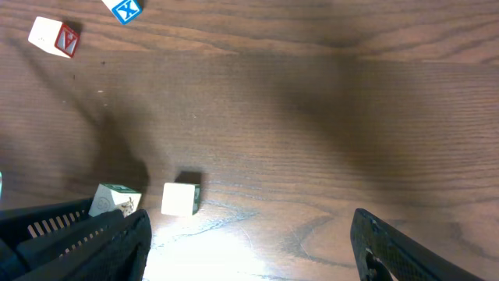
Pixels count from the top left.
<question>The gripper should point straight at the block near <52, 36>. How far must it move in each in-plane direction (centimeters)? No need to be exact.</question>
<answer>Left by 21 centimetres, up by 6 centimetres.</answer>
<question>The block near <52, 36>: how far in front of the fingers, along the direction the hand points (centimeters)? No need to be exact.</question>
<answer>22 centimetres.</answer>
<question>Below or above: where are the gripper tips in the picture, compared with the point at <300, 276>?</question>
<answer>Above.</answer>
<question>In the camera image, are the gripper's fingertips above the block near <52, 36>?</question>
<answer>No.</answer>
